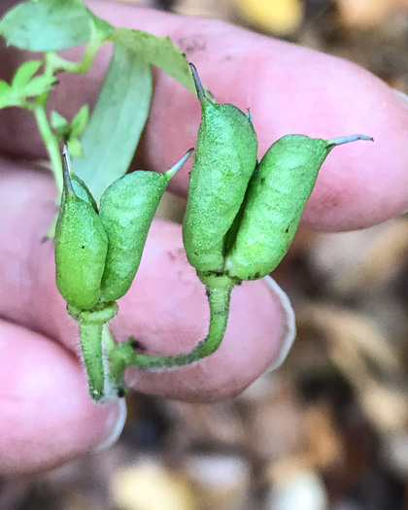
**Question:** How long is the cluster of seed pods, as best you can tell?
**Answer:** 3.0 cm

